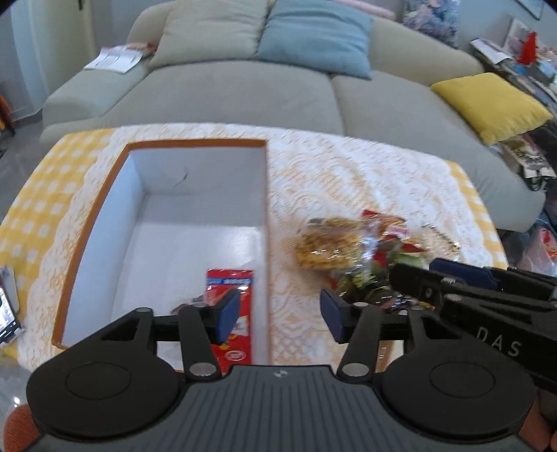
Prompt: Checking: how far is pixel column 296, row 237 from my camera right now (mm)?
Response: Roughly 391 millimetres.

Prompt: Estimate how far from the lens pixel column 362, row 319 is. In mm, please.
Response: Roughly 88 millimetres.

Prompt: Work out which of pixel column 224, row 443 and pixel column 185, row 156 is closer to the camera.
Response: Pixel column 224, row 443.

